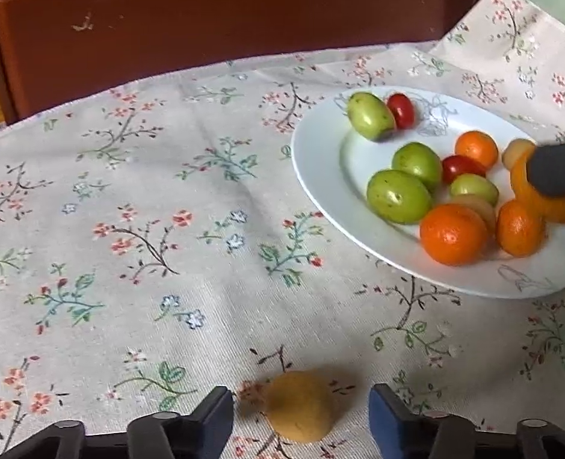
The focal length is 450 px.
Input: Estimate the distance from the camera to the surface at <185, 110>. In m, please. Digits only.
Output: 0.30
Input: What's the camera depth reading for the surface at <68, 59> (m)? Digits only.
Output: 0.28
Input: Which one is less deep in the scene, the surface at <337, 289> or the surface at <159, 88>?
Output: surface at <337, 289>
